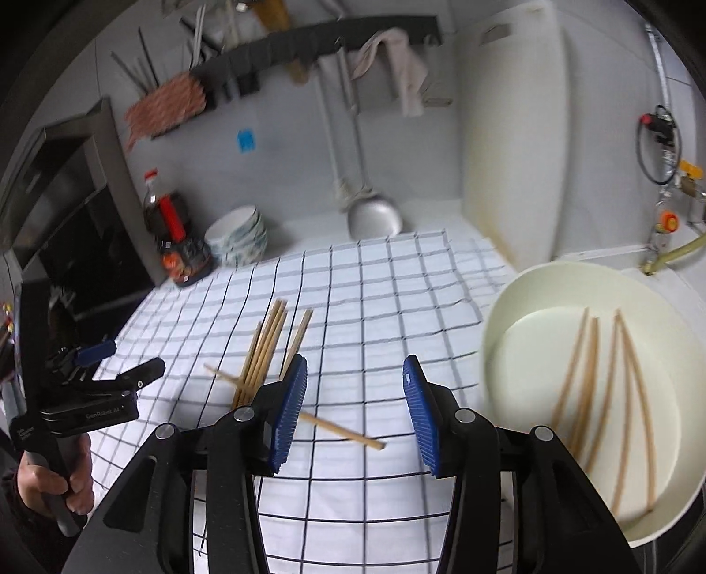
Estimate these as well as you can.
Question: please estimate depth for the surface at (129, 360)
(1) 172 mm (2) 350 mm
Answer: (2) 350 mm

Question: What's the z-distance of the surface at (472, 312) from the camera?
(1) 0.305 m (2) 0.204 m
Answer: (1) 0.305 m

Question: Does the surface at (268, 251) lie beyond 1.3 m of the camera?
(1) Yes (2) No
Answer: (2) No

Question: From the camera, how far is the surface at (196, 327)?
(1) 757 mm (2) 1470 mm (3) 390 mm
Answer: (3) 390 mm

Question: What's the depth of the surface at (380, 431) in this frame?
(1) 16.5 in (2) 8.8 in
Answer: (2) 8.8 in

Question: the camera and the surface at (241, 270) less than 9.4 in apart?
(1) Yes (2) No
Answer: (2) No

